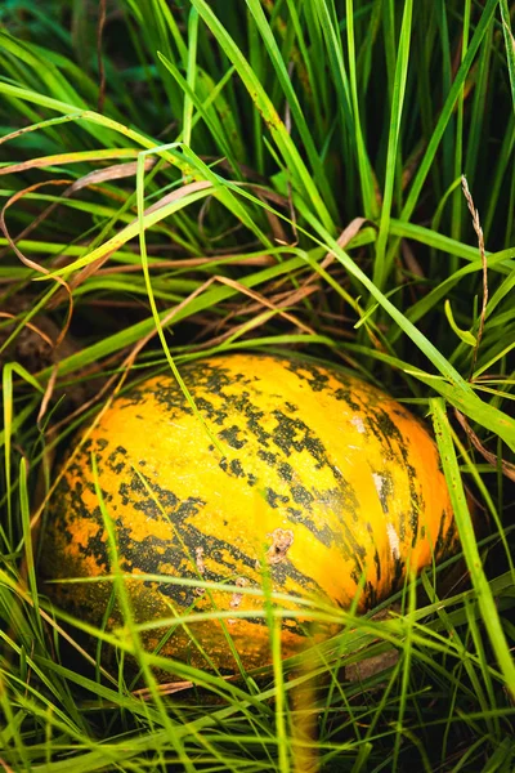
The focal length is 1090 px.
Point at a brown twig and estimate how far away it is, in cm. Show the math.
Position in the image: (484, 267)
Edges: (464, 177), (471, 375)
Size in pixels = sqrt((471 - 464)^2 + (375 - 177)^2) = 198 px
Physical size: about 12.0 cm
Depth = focal length * physical size / size in pixels = 1090 * 12.0 / 198 = 66.1 cm
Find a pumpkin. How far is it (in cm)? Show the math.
Position in the image: (247, 505)
Edges: (46, 536), (440, 474)
Size in pixels = sqrt((440 - 46)^2 + (536 - 474)^2) = 399 px
Physical size: about 26.5 cm
Depth = focal length * physical size / size in pixels = 1090 * 26.5 / 399 = 72.4 cm
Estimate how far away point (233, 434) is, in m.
0.733
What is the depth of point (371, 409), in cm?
77.0
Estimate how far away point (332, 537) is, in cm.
70.8
